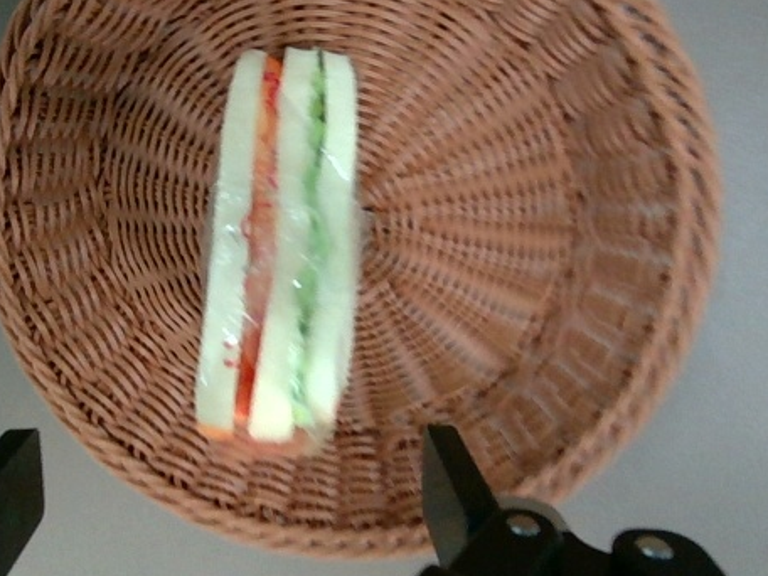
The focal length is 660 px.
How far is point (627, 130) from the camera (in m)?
0.245
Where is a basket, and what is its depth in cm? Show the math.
Position in the image: (549, 138)
Opposite edges: (0, 317), (688, 63)
Size in pixels = sqrt((688 - 0)**2 + (317 - 63)**2) = 733 px
Real size ~ 28.9 cm
Distance from the camera = focal length * real size / size in pixels = 660 * 28.9 / 733 = 26.0 cm
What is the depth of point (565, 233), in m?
0.282
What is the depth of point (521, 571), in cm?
9.3
